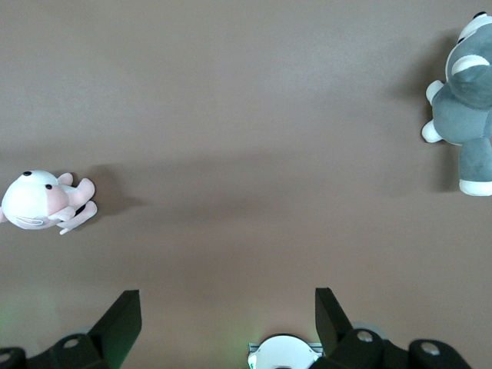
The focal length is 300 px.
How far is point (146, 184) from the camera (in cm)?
66.9
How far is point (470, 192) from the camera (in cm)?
49.7
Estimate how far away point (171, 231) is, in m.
0.691
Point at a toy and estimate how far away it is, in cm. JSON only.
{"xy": [40, 201], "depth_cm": 54.6}
